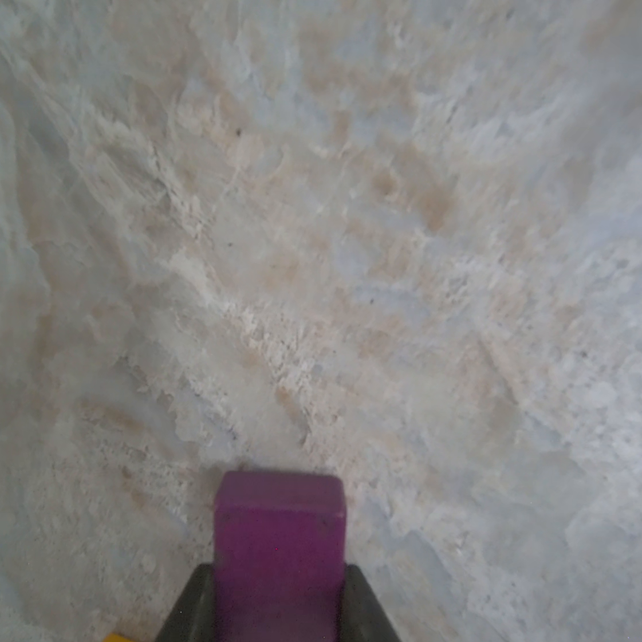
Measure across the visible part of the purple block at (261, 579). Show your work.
Real span ≈ 2.7 cm
Endpoints: (215, 579), (343, 579)
Apparent span = 343 - 215 = 128 px
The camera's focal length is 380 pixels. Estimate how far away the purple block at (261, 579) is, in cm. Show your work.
Distance from the camera = focal length * real span / apparent span = 380 * 2.7 / 128 = 8.0 cm
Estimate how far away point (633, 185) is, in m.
0.070
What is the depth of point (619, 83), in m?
0.067
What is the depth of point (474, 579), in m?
0.091
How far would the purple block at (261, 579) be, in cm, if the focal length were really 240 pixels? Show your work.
Distance from the camera = focal length * real span / apparent span = 240 * 2.7 / 128 = 5.1 cm
